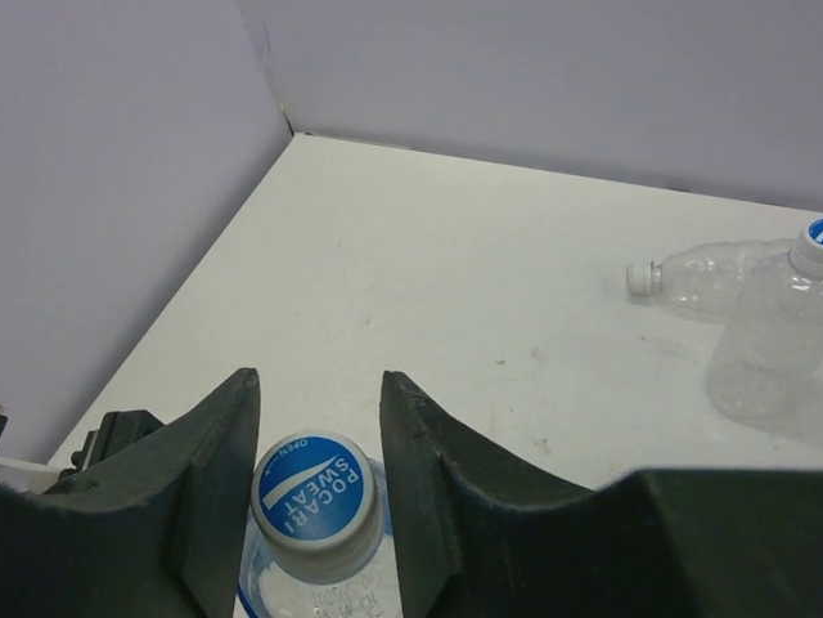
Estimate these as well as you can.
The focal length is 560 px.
**Question:** Sweeping a vertical line from the image's left edge toward its right, would it reach the blue-labelled bottle at pixel (x=319, y=569) before the plain bottle at pixel (x=796, y=305)?
**Answer:** yes

**Question:** With view-space z negative in front of the camera, would the blue-labelled bottle at pixel (x=319, y=569) or the plain bottle at pixel (x=796, y=305) have a z of smaller magnitude? Answer the plain bottle at pixel (x=796, y=305) or the blue-labelled bottle at pixel (x=319, y=569).
**Answer:** the blue-labelled bottle

**Question:** If you ran a tape measure from the lens to each object, which of the plain bottle at pixel (x=796, y=305) or the blue-labelled bottle at pixel (x=319, y=569) would give the larger reading?
**Answer:** the plain bottle

**Question:** Dragging the mouse pointer from the blue-labelled bottle at pixel (x=319, y=569) to the plain bottle at pixel (x=796, y=305) in this image, which way would it move, right or left?
**Answer:** right

